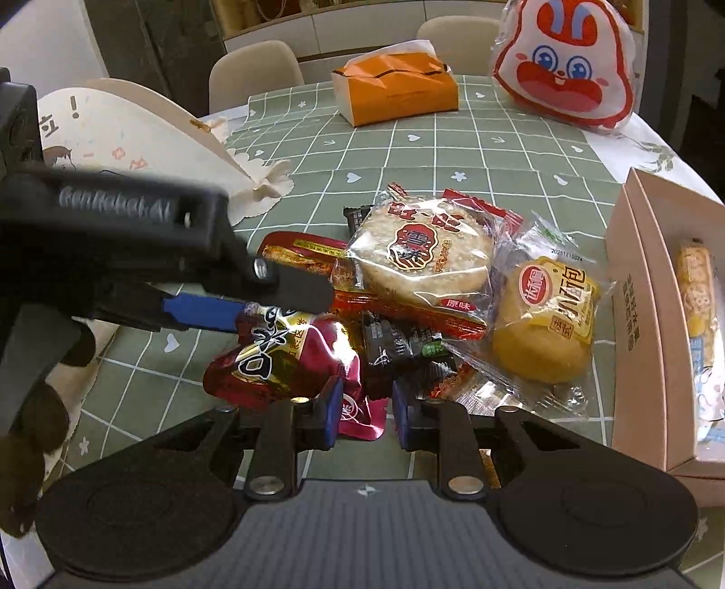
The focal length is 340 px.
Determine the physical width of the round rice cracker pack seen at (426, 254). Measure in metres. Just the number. 0.076
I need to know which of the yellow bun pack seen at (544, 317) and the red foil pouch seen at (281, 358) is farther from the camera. red foil pouch
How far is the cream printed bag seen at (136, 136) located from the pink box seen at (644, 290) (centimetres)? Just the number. 39.2
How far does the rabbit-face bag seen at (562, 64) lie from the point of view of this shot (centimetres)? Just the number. 29.5
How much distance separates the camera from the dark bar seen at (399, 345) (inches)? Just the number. 6.4
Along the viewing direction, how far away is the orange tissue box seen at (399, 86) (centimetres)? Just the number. 35.8
